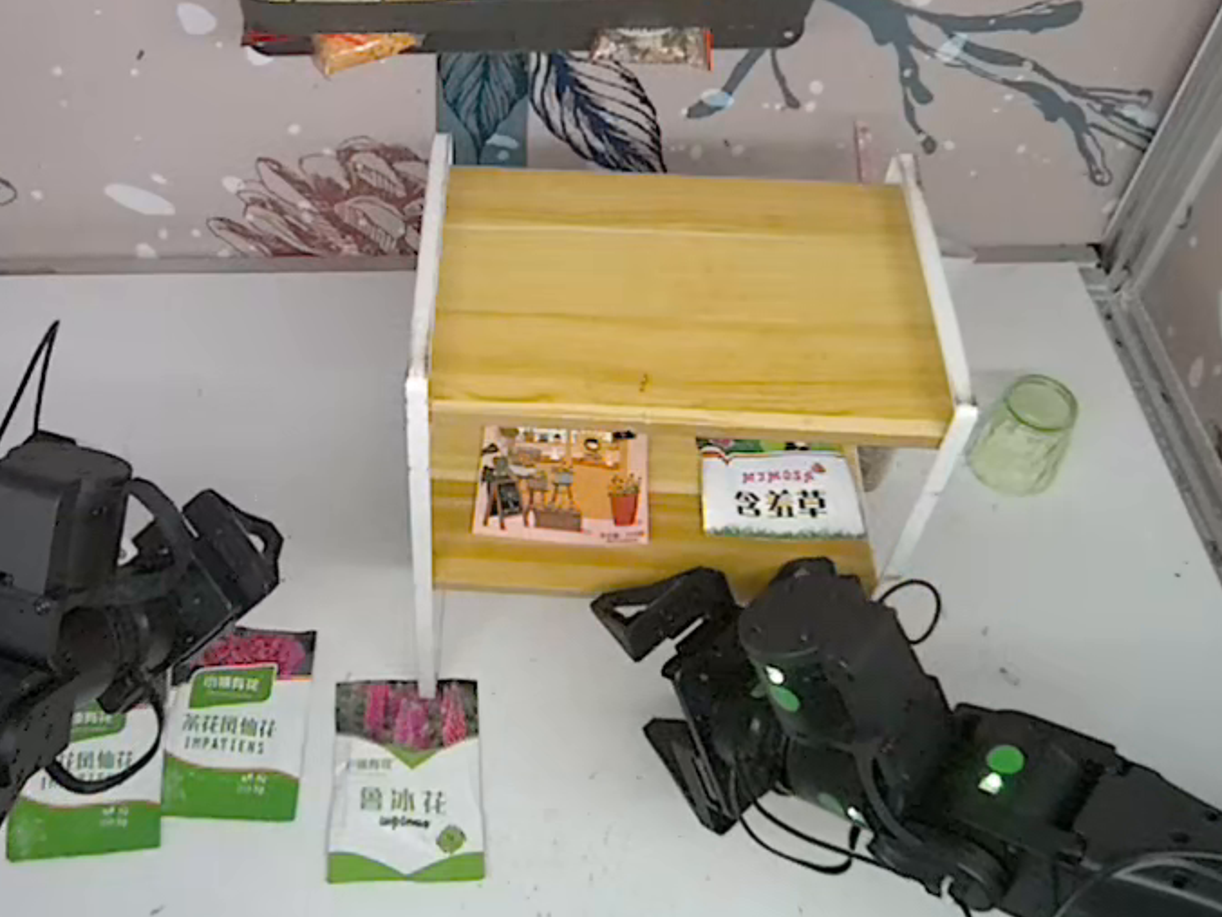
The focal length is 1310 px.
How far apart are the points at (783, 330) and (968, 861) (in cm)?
29.7
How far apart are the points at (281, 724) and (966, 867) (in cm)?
51.1
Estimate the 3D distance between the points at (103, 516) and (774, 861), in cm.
38.2
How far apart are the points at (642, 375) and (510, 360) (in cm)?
7.2
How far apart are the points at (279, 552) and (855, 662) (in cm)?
33.2
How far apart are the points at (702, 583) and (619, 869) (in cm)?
26.8
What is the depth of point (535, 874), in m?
0.87
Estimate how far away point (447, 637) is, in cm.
98.9
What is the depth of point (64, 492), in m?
0.57
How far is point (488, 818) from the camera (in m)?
0.90
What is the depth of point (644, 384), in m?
0.71
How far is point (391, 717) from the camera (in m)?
0.94
